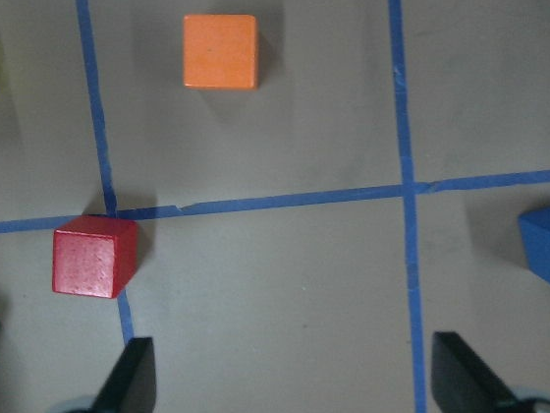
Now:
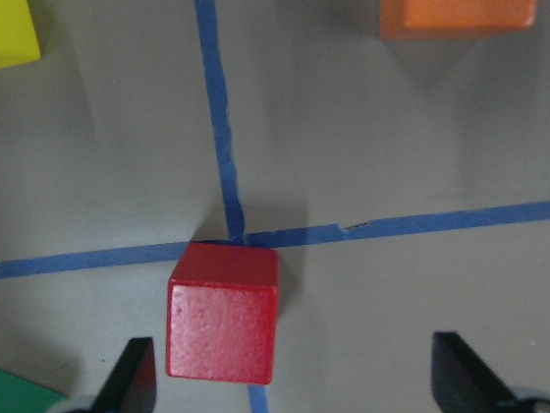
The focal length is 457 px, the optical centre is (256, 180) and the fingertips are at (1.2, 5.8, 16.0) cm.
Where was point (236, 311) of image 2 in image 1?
[95, 251]
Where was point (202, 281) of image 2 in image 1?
[73, 232]
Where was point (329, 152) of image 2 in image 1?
[168, 159]
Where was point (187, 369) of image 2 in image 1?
[65, 287]
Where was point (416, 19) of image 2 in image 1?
[190, 82]
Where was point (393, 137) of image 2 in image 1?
[206, 150]
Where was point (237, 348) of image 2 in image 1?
[95, 274]
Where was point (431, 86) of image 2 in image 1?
[228, 119]
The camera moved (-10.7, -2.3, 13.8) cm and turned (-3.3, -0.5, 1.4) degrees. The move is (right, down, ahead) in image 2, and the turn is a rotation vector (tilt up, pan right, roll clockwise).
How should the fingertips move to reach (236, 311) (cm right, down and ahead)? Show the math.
Match in image 1: (95, 251)
Lens distortion: small
With the camera's turn undone = (95, 251) rotated by (3.3, 0.5, -1.4) degrees = (102, 228)
Parallax in x = 102 - 236 = -134 px
Pixels from centre = 102 - 256 = -154 px
Depth = (focal length · move right - pixels from centre · move ahead) / parallax = (457 · (-10.7) - (-154) · 13.8) / (-134) = (-4889.9 - (-2125.2)) / (-134) = -2764.7 / (-134) = 20.6 cm
Right of the camera = (x - centre x) · depth / focal length = (236 - 256) · 20.6 / 457 = -0.9 cm
Down from the camera = (y - centre y) · depth / focal length = (311 - 180) · 20.6 / 457 = 5.9 cm
Offset = (right, down, depth) - fingertips = (-0.9, 5.9, 20.6) - (1.2, 5.8, 16.0) = (-2.1, 0.1, 4.6) cm
Between the fingers? no
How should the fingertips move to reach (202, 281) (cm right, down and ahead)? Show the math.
Match in image 1: (73, 232)
Lens distortion: small
With the camera's turn undone = (73, 232) rotated by (3.3, 0.5, -1.4) degrees = (80, 210)
Parallax in x = 80 - 202 = -122 px
Pixels from centre = 80 - 256 = -176 px
Depth = (focal length · move right - pixels from centre · move ahead) / parallax = (457 · (-10.7) - (-176) · 13.8) / (-122) = (-4889.9 - (-2428.8)) / (-122) = -2461.1 / (-122) = 20.2 cm
Right of the camera = (x - centre x) · depth / focal length = (202 - 256) · 20.2 / 457 = -2.4 cm
Down from the camera = (y - centre y) · depth / focal length = (281 - 180) · 20.2 / 457 = 4.5 cm
Offset = (right, down, depth) - fingertips = (-2.4, 4.5, 20.2) - (1.2, 5.8, 16.0) = (-3.6, -1.3, 4.2) cm
Between the fingers? no
